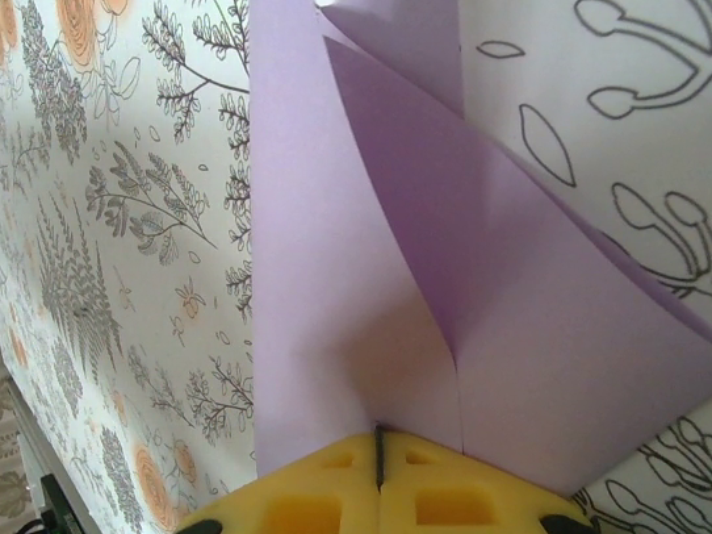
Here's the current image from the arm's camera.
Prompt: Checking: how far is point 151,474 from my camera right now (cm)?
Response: 22.6

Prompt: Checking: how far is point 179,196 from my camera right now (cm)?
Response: 14.2

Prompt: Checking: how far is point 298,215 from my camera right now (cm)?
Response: 9.7

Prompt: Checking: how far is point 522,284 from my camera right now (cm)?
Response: 6.5

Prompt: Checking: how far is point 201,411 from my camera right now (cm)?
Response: 16.4

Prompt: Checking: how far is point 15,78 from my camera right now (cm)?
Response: 26.3

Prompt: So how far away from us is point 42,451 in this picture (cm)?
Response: 52.5

